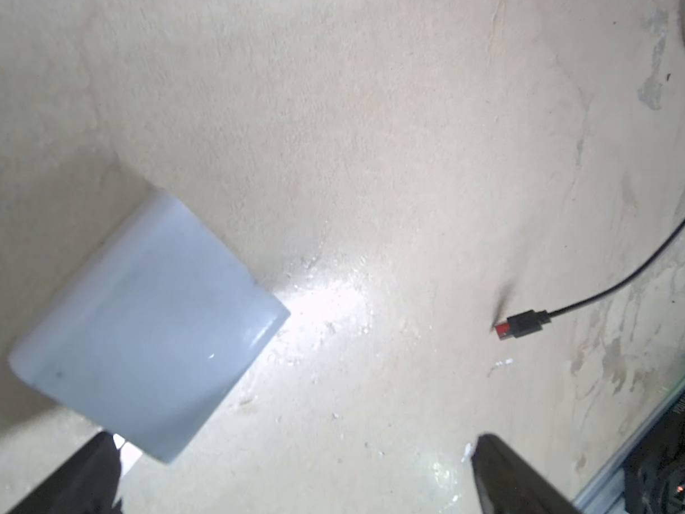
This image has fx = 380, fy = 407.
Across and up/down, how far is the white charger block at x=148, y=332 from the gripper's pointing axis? Left by 3.8 cm, up by 2.7 cm.
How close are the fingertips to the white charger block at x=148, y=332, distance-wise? 4.8 cm.
